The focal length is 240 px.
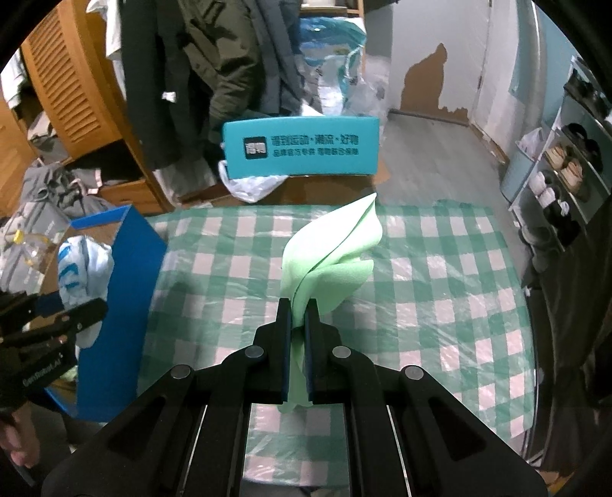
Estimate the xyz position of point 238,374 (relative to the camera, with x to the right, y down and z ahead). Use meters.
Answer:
(-0.019, 0.041, 0.067)

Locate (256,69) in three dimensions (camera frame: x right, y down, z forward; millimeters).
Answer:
(-80, -356, 367)

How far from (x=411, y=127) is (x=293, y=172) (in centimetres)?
115.3

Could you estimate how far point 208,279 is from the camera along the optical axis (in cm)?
33.4

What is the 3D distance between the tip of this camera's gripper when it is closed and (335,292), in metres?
0.025

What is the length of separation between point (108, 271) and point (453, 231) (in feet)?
1.505

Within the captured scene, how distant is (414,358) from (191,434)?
0.953ft

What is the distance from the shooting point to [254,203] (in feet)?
1.866

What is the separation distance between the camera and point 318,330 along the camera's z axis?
0.311 ft

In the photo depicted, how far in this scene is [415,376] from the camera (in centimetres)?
6.3

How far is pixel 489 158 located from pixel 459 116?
425mm

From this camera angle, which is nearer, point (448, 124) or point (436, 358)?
point (436, 358)

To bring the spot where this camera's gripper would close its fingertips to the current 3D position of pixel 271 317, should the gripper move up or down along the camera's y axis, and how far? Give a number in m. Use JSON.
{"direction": "down", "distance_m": 0.057}

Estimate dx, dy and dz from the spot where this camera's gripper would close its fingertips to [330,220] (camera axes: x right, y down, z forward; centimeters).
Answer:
(2.0, -5.3, 1.2)

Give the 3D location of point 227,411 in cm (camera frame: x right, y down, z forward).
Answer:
(-1.9, 4.5, 5.1)

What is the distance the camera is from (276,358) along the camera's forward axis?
79 mm

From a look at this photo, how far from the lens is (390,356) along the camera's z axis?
0.863 ft

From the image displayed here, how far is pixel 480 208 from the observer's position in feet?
1.108

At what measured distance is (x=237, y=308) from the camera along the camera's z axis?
313mm

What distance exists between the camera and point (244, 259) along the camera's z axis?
0.353m

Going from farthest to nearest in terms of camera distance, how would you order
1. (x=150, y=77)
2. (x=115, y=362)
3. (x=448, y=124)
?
(x=448, y=124) > (x=150, y=77) > (x=115, y=362)

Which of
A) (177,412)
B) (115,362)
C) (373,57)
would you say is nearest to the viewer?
(177,412)

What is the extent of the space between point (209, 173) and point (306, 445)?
89.7 cm

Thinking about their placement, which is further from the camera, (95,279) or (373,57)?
(373,57)

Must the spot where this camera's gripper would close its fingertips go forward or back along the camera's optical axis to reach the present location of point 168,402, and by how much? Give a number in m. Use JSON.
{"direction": "back", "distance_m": 0.078}

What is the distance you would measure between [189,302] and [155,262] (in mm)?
95

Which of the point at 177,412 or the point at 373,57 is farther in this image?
the point at 373,57
